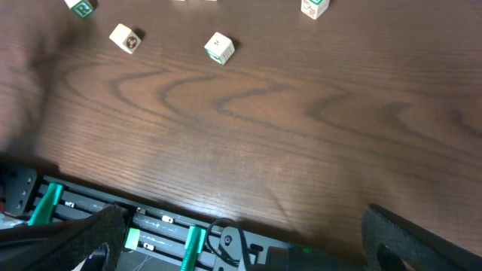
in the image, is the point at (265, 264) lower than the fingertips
yes

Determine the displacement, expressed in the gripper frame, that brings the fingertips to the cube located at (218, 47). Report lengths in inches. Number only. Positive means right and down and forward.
-1.2, -1.5, +12.1

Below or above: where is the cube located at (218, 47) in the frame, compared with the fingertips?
above

